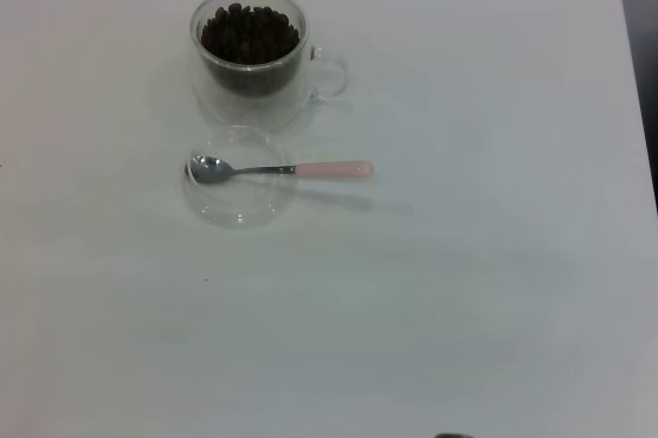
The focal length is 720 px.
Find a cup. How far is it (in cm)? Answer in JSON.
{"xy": [263, 97], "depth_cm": 56.8}
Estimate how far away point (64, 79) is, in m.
0.61
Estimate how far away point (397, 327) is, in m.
0.51
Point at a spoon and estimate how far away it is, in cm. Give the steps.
Position in the image: (207, 169)
Opposite edges: (189, 169), (373, 169)
Span in pixels = 373 − 189 = 184 px
Physical span ≈ 14.4 cm
Depth = focal length × physical span ÷ span in pixels = 720 × 14.4 ÷ 184 = 56.3 cm
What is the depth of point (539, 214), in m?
0.56
